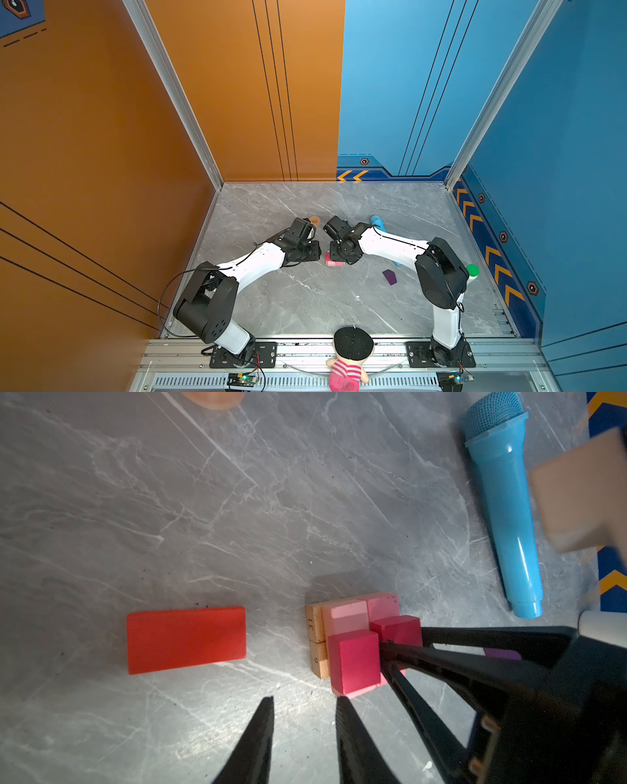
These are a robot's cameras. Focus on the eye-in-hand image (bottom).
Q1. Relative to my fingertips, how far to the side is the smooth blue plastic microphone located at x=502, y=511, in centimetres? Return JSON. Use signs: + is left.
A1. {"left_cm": -21.7}

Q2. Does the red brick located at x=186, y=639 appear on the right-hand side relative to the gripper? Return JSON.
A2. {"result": false}

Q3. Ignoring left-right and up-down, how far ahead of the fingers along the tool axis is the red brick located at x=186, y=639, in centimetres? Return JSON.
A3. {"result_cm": 3.7}

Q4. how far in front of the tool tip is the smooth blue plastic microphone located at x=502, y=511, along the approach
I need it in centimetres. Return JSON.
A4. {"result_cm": 18.2}

